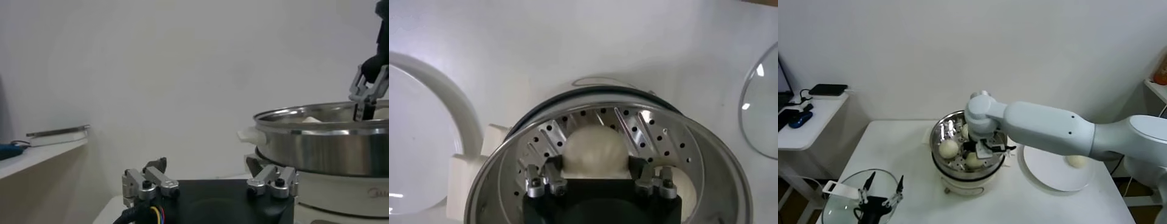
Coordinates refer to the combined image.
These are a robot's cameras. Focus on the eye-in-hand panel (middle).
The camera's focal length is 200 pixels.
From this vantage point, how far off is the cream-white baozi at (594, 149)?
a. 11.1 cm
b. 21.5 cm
b
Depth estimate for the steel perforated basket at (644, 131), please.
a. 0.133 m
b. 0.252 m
b
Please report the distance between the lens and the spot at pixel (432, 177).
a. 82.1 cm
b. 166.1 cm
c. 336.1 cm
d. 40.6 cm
d
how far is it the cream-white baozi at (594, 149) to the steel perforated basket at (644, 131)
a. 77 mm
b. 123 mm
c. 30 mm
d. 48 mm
a
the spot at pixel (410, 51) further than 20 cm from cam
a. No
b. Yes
b
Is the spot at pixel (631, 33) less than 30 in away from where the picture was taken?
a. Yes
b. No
a
